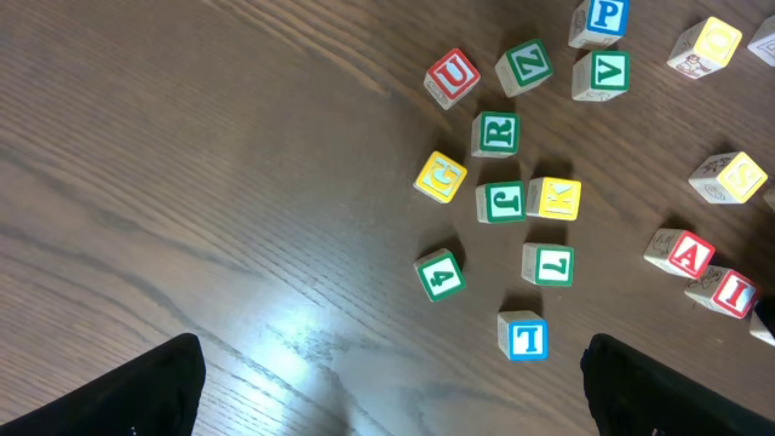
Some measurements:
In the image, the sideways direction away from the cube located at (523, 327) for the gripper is left.
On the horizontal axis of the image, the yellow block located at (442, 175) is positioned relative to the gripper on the right.
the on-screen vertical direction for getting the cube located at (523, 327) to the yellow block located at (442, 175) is up
